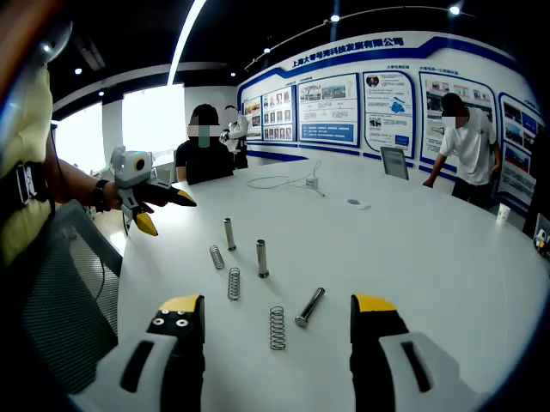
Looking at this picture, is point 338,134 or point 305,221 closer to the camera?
point 305,221

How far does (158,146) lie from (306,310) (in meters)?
4.742

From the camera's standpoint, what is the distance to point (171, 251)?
0.293 meters

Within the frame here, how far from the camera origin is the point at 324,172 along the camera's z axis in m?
0.865

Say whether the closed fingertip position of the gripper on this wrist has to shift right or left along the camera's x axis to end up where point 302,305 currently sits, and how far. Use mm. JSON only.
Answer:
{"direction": "right", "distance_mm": 26}

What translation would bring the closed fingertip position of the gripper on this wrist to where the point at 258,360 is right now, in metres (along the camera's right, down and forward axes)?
(-0.024, 0.084, 0.006)

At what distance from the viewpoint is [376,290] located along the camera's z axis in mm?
205

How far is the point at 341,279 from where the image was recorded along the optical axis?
0.767 ft

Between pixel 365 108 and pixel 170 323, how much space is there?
8.261ft

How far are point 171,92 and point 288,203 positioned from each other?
4799mm

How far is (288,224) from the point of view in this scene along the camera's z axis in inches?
15.39

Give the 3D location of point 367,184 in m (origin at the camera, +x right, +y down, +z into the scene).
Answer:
(0.373, -0.115, 0.688)

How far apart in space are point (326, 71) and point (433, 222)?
8.877 feet

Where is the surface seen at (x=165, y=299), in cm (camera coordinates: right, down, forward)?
(-15.5, 12.2, 19.1)

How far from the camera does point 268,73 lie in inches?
119.47

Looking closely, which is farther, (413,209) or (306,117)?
(306,117)

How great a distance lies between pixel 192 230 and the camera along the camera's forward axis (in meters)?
0.370

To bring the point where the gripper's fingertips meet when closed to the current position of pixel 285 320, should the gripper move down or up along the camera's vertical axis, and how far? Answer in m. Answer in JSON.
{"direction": "down", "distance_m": 0.062}

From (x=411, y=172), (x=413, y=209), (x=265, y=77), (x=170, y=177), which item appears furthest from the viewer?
(x=265, y=77)

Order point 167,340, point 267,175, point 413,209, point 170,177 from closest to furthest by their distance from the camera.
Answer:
point 167,340 < point 413,209 < point 267,175 < point 170,177

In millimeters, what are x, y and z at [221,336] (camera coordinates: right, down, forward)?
(-62, 136, 155)

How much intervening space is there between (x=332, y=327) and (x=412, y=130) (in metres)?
2.188

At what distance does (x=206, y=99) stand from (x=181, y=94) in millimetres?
721

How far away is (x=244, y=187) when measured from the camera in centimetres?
65.3

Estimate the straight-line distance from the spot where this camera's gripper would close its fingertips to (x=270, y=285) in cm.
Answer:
11.4

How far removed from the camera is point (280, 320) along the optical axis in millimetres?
179

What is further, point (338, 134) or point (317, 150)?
point (317, 150)
